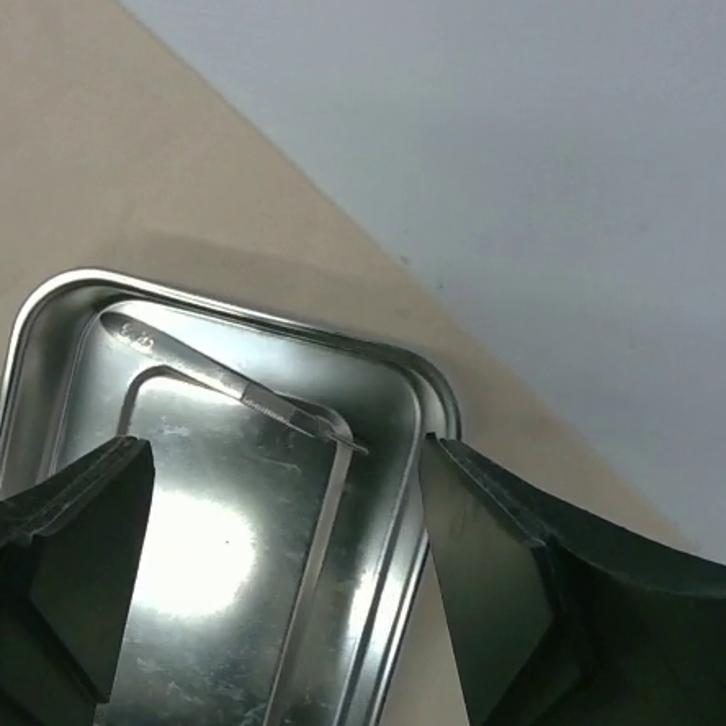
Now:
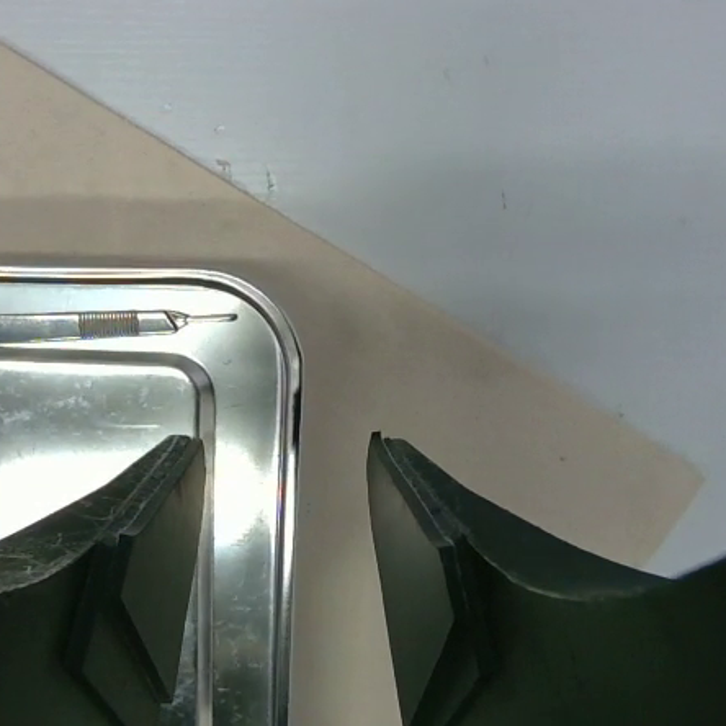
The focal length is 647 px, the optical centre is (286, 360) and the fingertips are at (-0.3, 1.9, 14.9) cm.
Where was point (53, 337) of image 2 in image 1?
[223, 372]
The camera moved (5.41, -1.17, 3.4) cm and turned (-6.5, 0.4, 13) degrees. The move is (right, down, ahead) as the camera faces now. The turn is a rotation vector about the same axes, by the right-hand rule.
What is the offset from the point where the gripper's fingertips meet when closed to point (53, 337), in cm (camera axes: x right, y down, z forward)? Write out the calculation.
Match in image 1: (223, 372)
Lens distortion: small
Corrected for the turn = (223, 372) rotated by (6.5, -0.4, -13) degrees = (214, 314)
Parallax in x = 214 - 53 = 161 px
Pixels from centre = 214 - 286 = -72 px
Depth = (focal length * move right - pixels from centre * move ahead) / parallax = (647 * 5.41 - (-72) * 3.4) / 161 = (3500.27 - (-244.8)) / 161 = 3745.07 / 161 = 23.3 cm
Right of the camera = (x - centre x) * depth / focal length = (53 - 286) * 23.3 / 647 = -8.4 cm
Down from the camera = (y - centre y) * depth / focal length = (337 - 360) * 23.3 / 647 = -0.8 cm
From the fingertips = (right, down, depth) - fingertips = (-8.4, -0.8, 23.3) - (-0.3, 1.9, 14.9) = (-8.1, -2.7, 8.4) cm
Between the fingers? no
